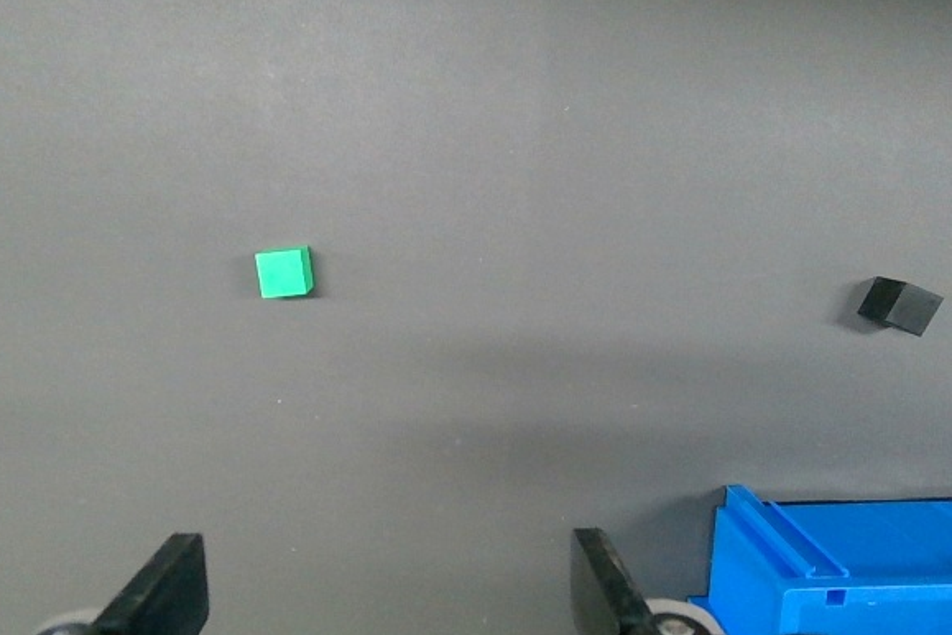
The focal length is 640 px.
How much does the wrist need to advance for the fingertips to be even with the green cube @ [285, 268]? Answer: around 0.341m
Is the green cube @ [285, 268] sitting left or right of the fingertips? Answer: left
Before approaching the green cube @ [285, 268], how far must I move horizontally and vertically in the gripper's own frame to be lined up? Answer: left: 0.104m, up: 0.082m
